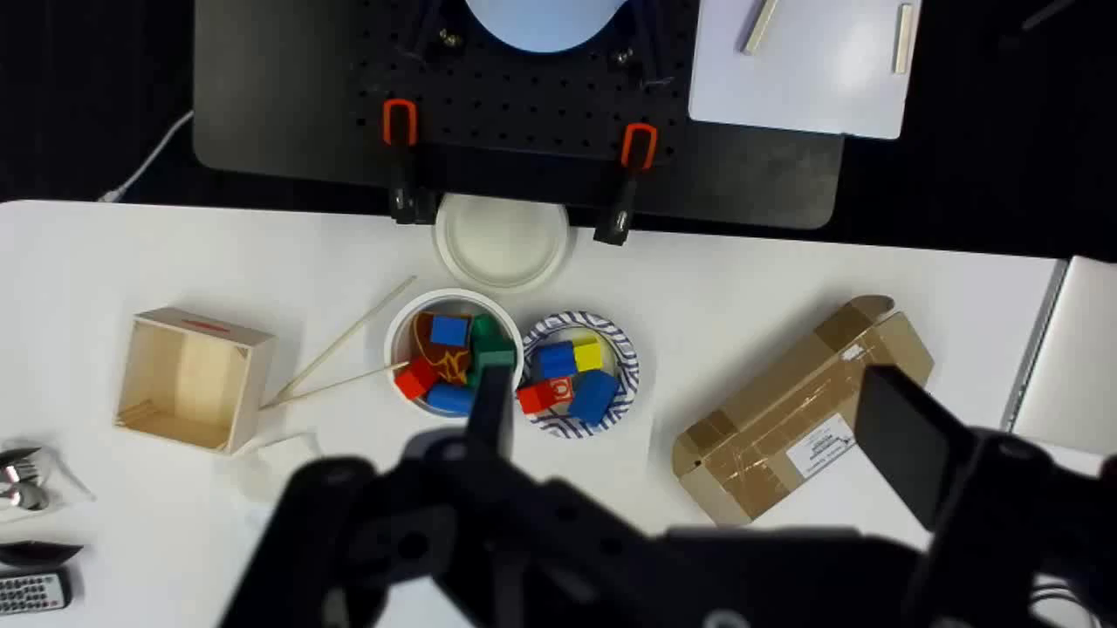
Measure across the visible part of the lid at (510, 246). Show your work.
Actual size ≈ 14.4 cm
Opposite edges: (434, 238), (565, 253)
Size in pixels = √((565 - 434)² + (253 - 238)²) = 132 px
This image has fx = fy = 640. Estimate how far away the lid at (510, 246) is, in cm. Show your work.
Distance = focal length × actual size / size in pixels = 640 × 14.4 / 132 = 69.8 cm
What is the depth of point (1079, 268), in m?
0.784
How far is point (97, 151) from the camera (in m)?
1.536
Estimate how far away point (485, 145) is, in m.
0.656
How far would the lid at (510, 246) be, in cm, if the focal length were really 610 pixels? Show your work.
Distance = focal length × actual size / size in pixels = 610 × 14.4 / 132 = 66.5 cm
